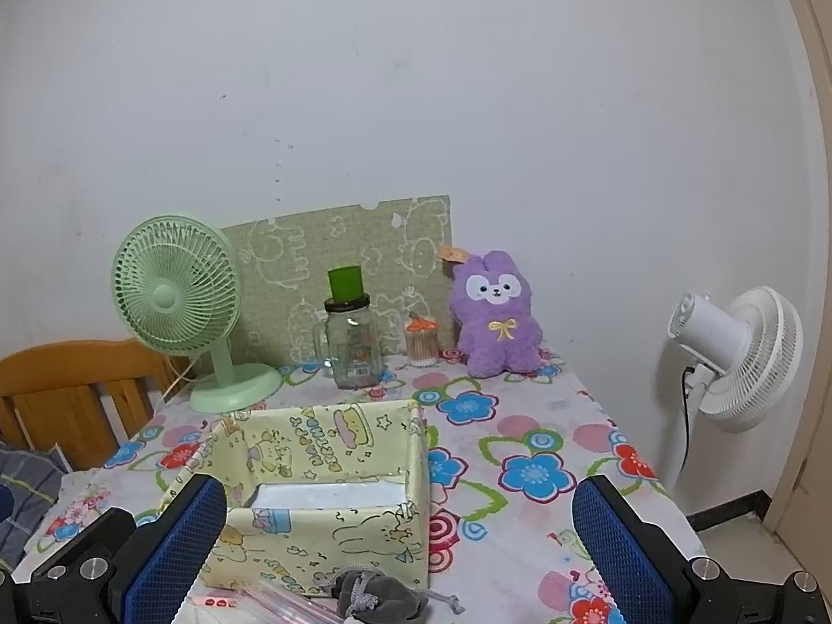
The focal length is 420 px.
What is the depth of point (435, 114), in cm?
62.9
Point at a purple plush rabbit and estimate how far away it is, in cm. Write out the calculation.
Pixel: (494, 315)
Edge pixels: (460, 322), (530, 307)
Apparent span = sqrt((530 - 460)^2 + (322 - 307)^2) = 72 px
Physical span ≈ 11.7 cm
Distance = focal length * physical span / apparent span = 420 * 11.7 / 72 = 68.2 cm
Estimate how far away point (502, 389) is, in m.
0.59
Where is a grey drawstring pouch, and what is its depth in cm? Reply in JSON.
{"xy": [383, 597], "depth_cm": 23.1}
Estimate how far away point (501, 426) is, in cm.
49.8
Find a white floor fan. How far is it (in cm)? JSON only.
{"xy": [734, 355], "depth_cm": 56.8}
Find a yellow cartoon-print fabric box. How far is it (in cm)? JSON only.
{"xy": [335, 546], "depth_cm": 26.0}
